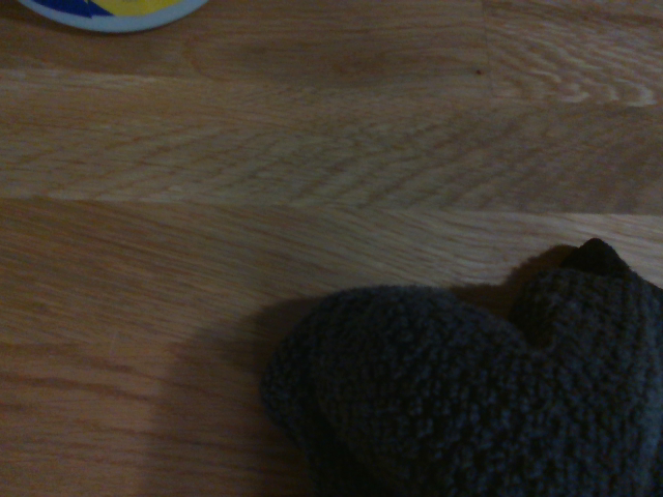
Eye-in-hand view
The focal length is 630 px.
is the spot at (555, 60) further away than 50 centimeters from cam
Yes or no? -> no
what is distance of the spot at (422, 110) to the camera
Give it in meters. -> Its depth is about 0.243 meters.
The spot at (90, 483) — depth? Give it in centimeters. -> Close to 19.0 centimeters.
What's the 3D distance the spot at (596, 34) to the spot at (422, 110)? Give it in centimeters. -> Close to 8.7 centimeters.
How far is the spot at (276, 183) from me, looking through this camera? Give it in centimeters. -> Looks like 22.5 centimeters.
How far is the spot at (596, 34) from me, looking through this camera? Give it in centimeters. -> Roughly 26.6 centimeters from the viewpoint.
